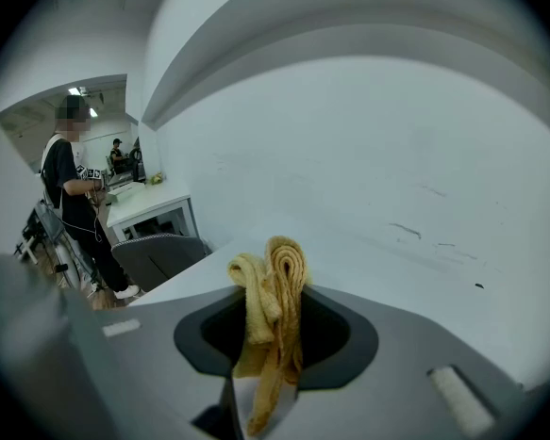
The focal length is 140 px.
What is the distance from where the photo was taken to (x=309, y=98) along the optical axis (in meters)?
0.271

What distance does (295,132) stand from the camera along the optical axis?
32.8cm

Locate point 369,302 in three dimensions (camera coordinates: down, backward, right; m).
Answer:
(0.048, -0.066, 0.054)

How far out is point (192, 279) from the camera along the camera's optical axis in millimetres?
142

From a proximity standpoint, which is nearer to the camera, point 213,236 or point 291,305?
point 291,305

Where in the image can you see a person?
(72,191)

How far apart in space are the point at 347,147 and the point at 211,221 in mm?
821

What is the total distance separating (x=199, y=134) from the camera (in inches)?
24.50

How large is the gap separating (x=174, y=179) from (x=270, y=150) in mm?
1233

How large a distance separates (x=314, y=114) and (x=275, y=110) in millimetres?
120

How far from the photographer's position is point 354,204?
0.301 metres

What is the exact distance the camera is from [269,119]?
35.9 centimetres

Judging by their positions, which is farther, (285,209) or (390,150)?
(285,209)

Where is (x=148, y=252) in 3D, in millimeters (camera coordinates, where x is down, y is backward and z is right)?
(136, -463, -513)

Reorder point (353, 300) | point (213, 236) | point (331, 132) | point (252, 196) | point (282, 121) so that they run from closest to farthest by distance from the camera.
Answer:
point (353, 300), point (331, 132), point (282, 121), point (252, 196), point (213, 236)

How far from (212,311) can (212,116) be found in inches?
28.10

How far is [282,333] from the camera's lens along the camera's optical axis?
7.9 cm

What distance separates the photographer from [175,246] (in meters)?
0.524
